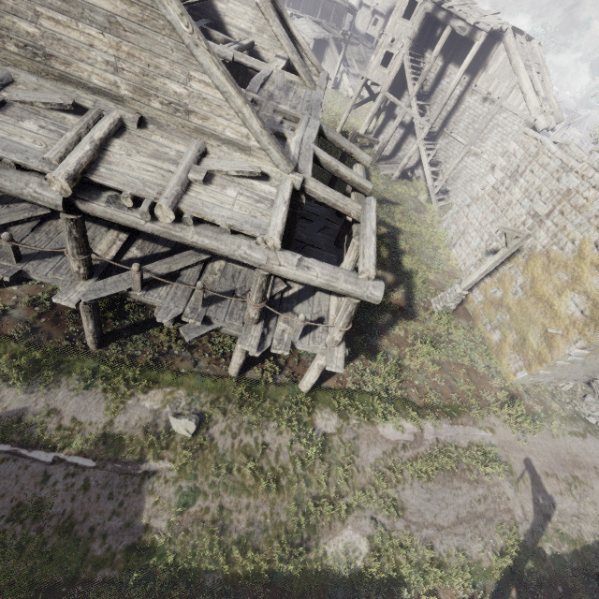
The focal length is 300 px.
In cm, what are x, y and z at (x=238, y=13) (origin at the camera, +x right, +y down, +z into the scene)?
(-325, -1516, 1588)

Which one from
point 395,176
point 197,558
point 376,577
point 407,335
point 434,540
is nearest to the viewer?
point 197,558

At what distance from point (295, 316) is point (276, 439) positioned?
3.74 meters

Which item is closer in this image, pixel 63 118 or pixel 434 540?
pixel 63 118

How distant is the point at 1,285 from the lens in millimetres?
9453

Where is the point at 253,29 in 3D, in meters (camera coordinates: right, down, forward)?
(-2.51, -14.65, 16.25)

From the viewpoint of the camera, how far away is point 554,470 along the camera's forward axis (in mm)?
11031

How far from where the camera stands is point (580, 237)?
448 inches

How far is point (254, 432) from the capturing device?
894cm

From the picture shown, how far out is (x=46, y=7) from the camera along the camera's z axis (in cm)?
581

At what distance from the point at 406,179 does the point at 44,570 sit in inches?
1133

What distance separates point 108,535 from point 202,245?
6787mm

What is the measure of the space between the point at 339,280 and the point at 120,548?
772 centimetres

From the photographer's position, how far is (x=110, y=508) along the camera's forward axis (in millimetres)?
6949

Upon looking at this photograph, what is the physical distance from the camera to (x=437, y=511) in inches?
356

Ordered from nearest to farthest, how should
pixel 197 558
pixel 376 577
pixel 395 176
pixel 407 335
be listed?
pixel 197 558, pixel 376 577, pixel 407 335, pixel 395 176

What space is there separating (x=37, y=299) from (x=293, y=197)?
875 cm

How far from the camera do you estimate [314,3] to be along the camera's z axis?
39938mm

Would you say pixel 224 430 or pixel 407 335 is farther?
pixel 407 335

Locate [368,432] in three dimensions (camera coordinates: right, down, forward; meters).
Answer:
(2.29, 4.44, 9.96)

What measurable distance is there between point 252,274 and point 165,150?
3.94m

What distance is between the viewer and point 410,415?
1082cm

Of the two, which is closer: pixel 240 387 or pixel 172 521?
pixel 172 521
